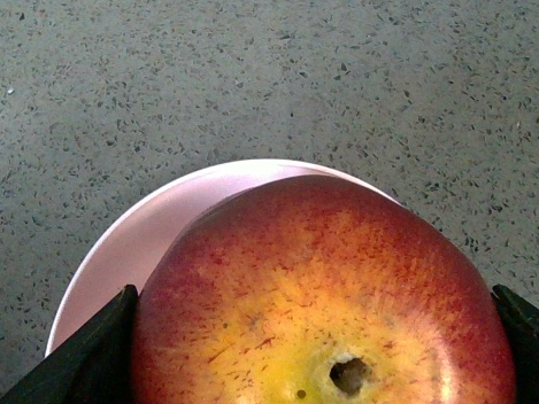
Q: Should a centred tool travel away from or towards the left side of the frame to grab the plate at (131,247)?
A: towards
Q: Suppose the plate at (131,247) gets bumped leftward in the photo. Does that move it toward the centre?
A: no
